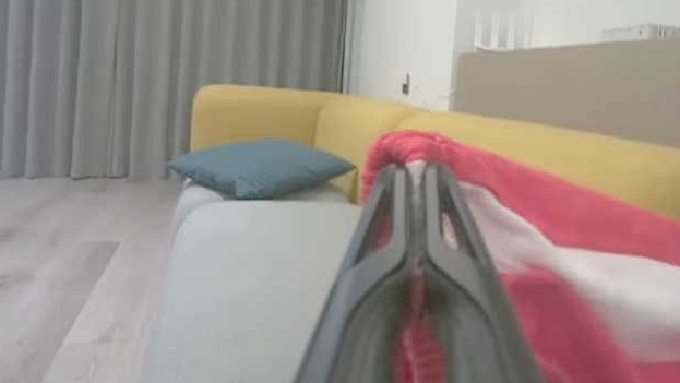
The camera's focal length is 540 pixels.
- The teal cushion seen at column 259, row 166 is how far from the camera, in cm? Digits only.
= 181.0
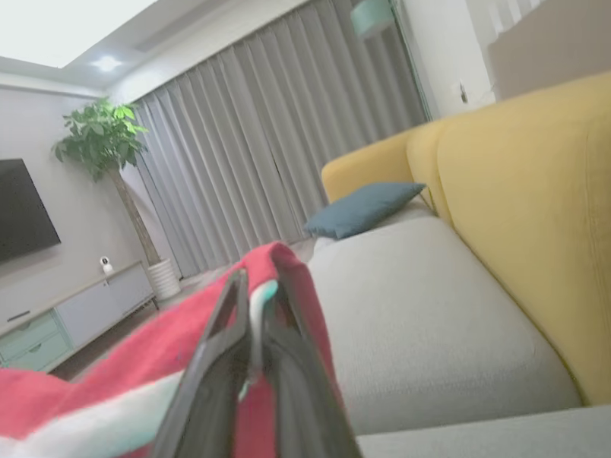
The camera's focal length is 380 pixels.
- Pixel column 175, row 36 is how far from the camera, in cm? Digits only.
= 367.3
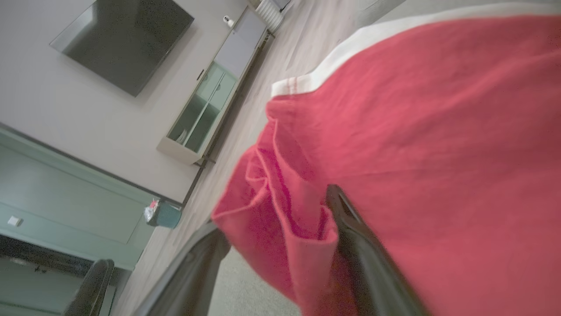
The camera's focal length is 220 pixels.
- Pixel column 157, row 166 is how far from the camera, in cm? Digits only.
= 206.7
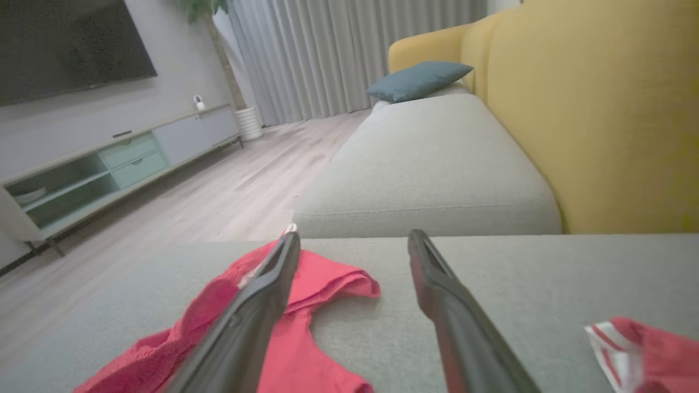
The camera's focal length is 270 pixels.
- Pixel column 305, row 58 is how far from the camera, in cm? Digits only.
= 342.8
